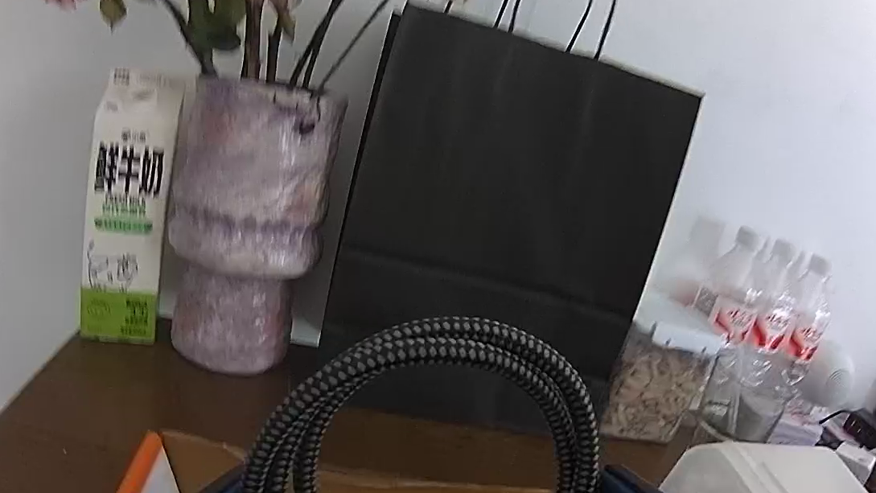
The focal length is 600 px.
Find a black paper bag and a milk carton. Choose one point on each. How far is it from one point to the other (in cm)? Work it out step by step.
Black paper bag: at (515, 181), depth ≈ 46.6 cm
Milk carton: at (135, 127), depth ≈ 42.8 cm
Offset in the image plane ≈ 31.1 cm
Depth offset = 46.6 − 42.8 = 3.8 cm
Straight-line distance = √(offset in the image plane² + depth offset²) = √(31.1² + 3.8²) = 31.3 cm
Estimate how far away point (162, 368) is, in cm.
48.0
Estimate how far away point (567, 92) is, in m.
0.447
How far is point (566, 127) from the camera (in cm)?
45.4
